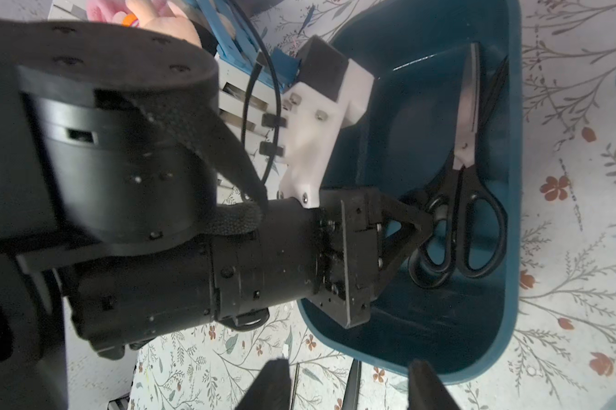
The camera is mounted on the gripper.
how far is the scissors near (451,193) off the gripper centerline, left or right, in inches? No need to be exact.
right 3 inches
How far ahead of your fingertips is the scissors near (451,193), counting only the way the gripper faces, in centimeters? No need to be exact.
16 centimeters
